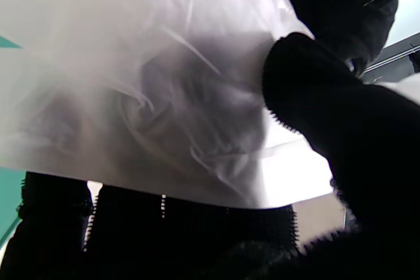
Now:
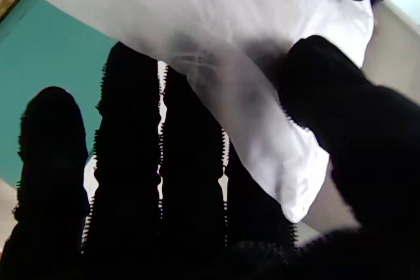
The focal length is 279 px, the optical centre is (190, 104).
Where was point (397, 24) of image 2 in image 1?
hidden
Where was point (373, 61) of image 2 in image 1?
hidden
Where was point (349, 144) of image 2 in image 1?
on the gripper
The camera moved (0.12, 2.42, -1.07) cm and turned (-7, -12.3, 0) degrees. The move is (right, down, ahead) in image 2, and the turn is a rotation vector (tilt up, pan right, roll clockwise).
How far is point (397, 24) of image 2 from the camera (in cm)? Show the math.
In image 1: hidden, so can't triangulate
Depth by eye ~ 111.5 cm
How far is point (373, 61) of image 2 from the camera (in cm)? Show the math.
In image 1: hidden, so can't triangulate
Depth by eye ~ 99.1 cm
